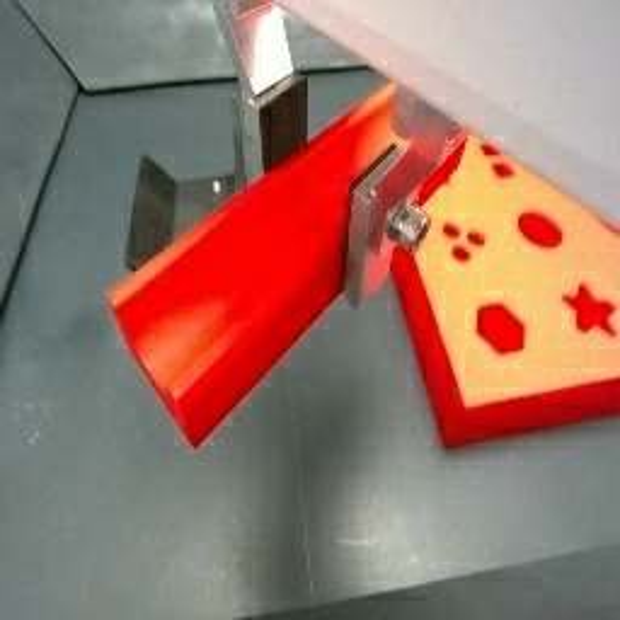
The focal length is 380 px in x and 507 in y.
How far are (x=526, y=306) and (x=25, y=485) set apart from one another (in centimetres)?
37.4

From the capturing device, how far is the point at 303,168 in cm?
13.9

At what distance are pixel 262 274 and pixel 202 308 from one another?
0.021 meters

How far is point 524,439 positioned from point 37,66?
24.77 inches

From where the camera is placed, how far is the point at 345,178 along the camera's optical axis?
0.143m

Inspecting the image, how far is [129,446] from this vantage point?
11.00 inches

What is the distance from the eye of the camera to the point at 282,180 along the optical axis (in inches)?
5.27

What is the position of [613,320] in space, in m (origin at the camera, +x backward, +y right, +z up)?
(-0.268, 0.223, -0.006)

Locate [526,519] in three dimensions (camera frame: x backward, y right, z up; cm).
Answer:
(-25.2, 15.1, -10.6)

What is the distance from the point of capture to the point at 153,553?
0.245 meters

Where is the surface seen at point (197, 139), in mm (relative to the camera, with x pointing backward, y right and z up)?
(-467, -131, 159)

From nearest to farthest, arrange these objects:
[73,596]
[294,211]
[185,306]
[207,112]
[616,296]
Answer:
1. [185,306]
2. [294,211]
3. [73,596]
4. [616,296]
5. [207,112]

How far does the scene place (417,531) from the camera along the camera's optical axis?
249 millimetres

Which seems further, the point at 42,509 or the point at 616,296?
the point at 616,296

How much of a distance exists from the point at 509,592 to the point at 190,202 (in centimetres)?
36.6

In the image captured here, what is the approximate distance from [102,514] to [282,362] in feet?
0.496

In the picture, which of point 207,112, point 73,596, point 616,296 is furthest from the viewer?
point 207,112

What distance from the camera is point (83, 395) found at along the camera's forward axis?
11.78 inches

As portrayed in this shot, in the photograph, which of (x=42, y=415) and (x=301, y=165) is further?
(x=42, y=415)

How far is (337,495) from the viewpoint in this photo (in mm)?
262

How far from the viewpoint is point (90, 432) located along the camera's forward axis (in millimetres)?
285
